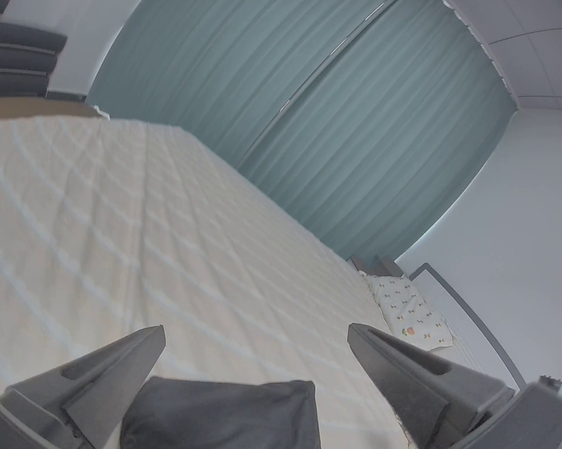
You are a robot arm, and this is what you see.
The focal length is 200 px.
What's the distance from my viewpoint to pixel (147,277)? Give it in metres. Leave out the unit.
0.265
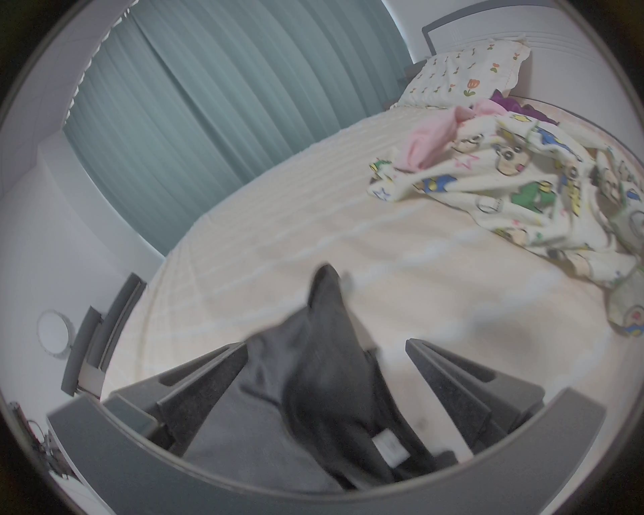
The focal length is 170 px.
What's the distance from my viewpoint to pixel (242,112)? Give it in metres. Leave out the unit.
0.974
